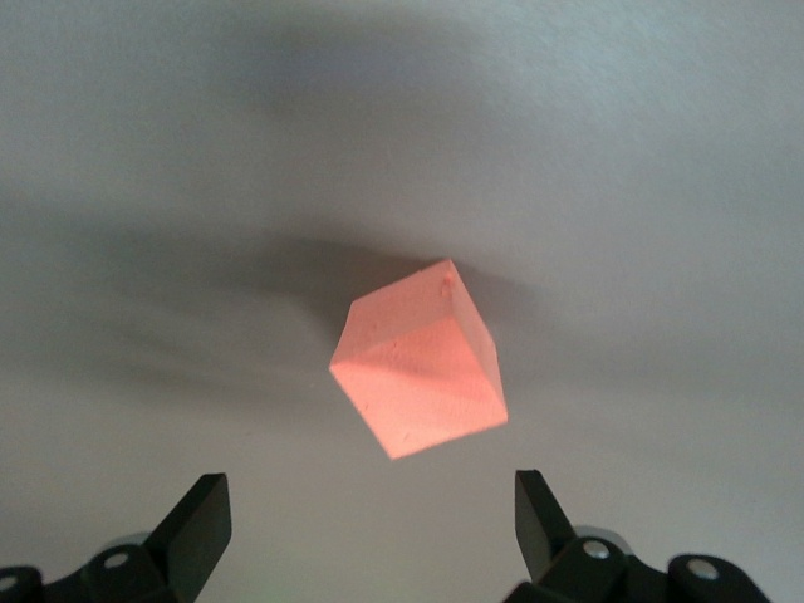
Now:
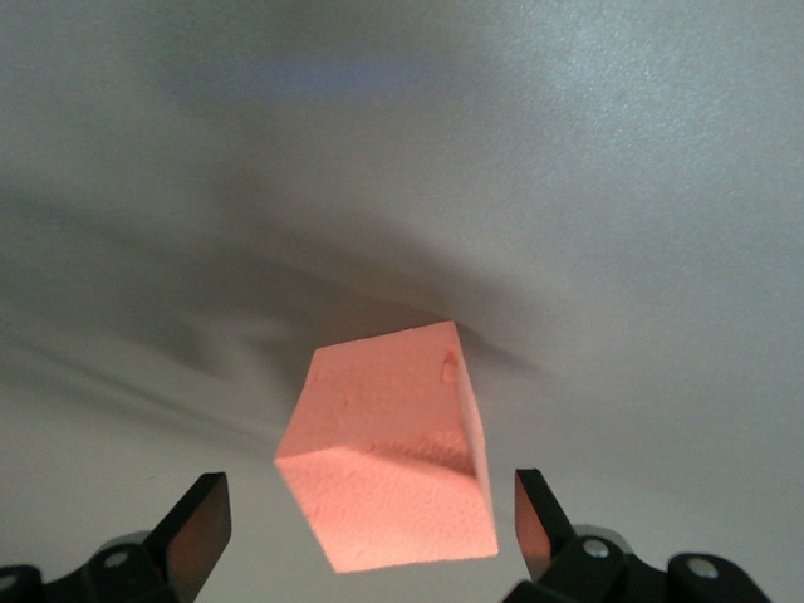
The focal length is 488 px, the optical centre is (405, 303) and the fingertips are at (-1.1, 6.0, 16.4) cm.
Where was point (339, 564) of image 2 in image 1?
[392, 449]
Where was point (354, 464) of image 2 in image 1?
[385, 358]
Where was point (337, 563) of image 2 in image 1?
[390, 448]
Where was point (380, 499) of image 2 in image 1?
[411, 388]
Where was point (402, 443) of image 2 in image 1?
[415, 336]
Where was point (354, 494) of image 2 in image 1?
[392, 387]
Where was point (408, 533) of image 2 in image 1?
[437, 414]
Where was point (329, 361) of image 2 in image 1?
[362, 305]
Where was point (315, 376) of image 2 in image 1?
[353, 316]
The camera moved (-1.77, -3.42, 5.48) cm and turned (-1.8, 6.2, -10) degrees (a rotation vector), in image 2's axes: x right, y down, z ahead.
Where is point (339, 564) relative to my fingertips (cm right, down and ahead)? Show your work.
In image 1: (392, 449)
Lens distortion: small
Without the rotation = (392, 449) rotated by (1.8, -6.2, 10) degrees = (315, 425)
Disparity in y = 425 - 564 = -139 px
Pixels from centre = 425 - 303 = 122 px
Depth = (focal length * move down - pixels from centre * move ahead) / disparity = (488 * (-3.42) - 122 * 5.48) / (-139) = (-1668.96 - 668.56) / (-139) = -2337.52 / (-139) = 16.8 cm
Right of the camera = (x - centre x) * depth / focal length = (339 - 405) * 16.8 / 488 = -2.3 cm
Down from the camera = (y - centre y) * depth / focal length = (564 - 303) * 16.8 / 488 = 9.0 cm
From the fingertips = (right, down, depth) - fingertips = (-2.3, 9.0, 16.8) - (-1.1, 6.0, 16.4) = (-1.2, 3.0, 0.4) cm
Between the fingers? no
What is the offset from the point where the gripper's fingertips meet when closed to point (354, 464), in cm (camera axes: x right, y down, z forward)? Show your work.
In image 1: (385, 358)
Lens distortion: small
Without the rotation = (385, 358) rotated by (1.8, -6.2, 10) degrees = (324, 334)
Disparity in y = 334 - 464 = -130 px
Pixels from centre = 334 - 303 = 31 px
Depth = (focal length * move down - pixels from centre * move ahead) / disparity = (488 * (-3.42) - 31 * 5.48) / (-130) = (-1668.96 - 169.88) / (-130) = -1838.84 / (-130) = 14.1 cm
Right of the camera = (x - centre x) * depth / focal length = (354 - 405) * 14.1 / 488 = -1.5 cm
Down from the camera = (y - centre y) * depth / focal length = (464 - 303) * 14.1 / 488 = 4.7 cm
From the fingertips = (right, down, depth) - fingertips = (-1.5, 4.7, 14.1) - (-1.1, 6.0, 16.4) = (-0.4, -1.3, -2.3) cm
Between the fingers? maybe
